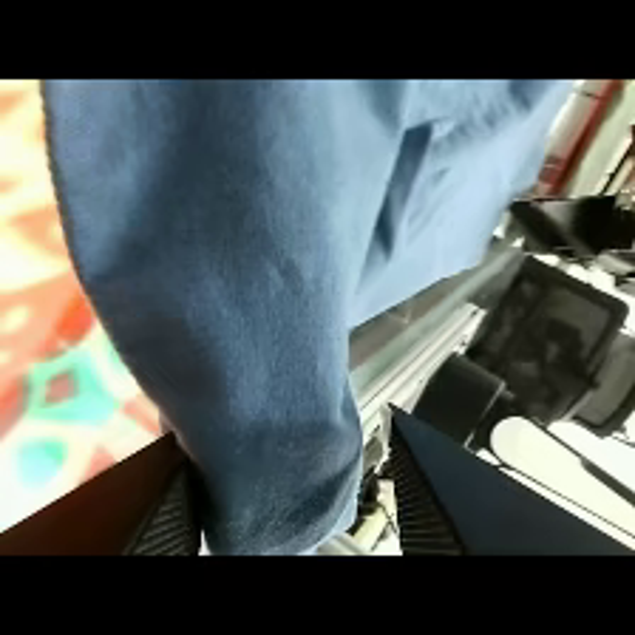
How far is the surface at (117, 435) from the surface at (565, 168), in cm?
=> ~77.8 cm.
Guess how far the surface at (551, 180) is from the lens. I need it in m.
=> ~0.877 m.
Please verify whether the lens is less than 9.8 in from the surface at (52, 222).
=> Yes.
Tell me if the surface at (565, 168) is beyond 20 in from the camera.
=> Yes.
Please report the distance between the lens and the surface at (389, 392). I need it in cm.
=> ~66.8 cm.
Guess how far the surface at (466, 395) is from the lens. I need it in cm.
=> ~76.4 cm.
